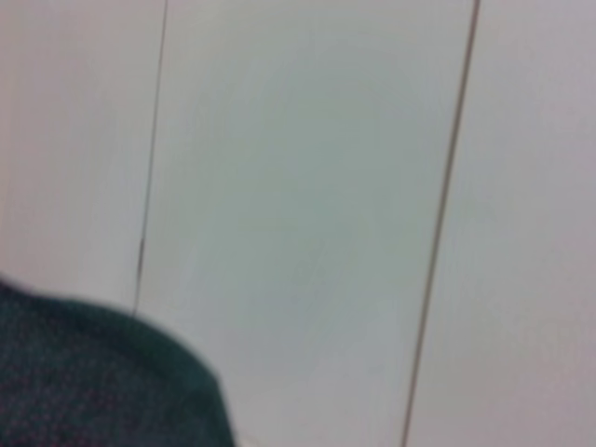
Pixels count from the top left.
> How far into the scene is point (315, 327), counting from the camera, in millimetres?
503
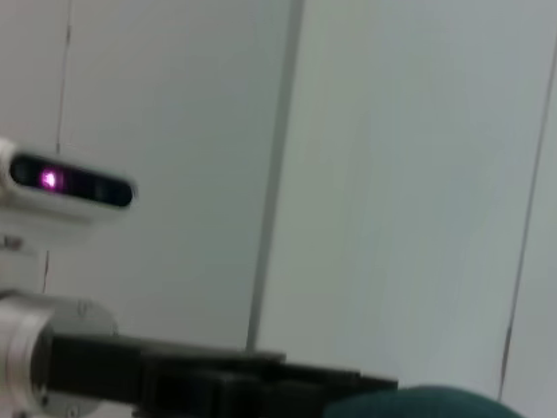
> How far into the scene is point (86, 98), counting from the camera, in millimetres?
1420
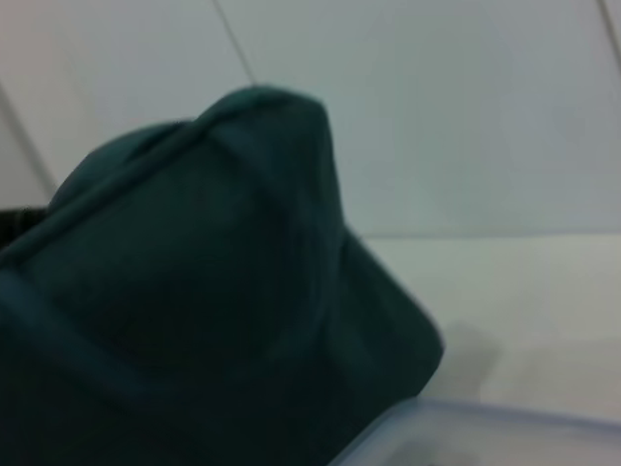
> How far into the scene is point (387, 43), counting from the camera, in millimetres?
634
